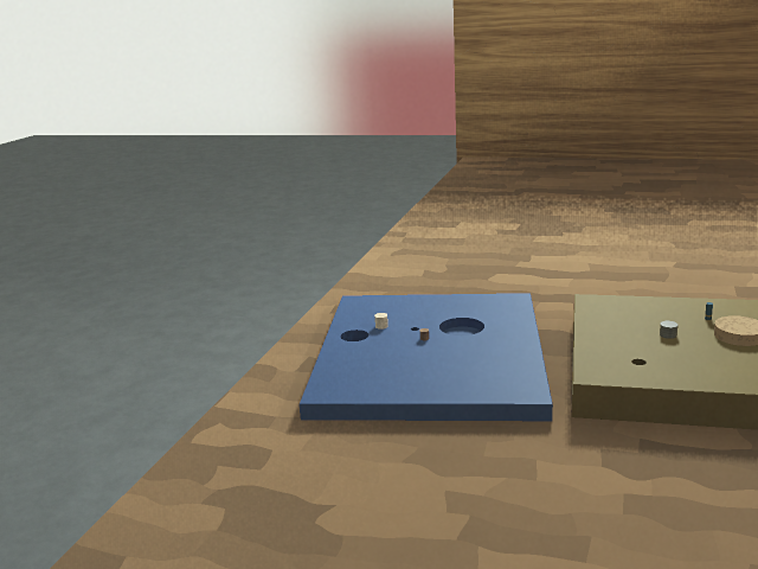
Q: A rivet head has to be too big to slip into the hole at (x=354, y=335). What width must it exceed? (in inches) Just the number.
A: 1
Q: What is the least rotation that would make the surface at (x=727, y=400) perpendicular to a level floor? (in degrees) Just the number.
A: 1
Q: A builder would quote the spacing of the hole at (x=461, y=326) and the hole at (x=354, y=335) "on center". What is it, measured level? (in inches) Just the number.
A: 3
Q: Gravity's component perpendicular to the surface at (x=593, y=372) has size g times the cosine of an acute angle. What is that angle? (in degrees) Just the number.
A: 0
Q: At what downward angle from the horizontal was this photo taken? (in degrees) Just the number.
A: 20
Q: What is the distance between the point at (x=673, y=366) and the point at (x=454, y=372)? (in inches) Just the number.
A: 6
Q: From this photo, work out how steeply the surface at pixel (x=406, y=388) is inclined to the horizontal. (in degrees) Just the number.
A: 0
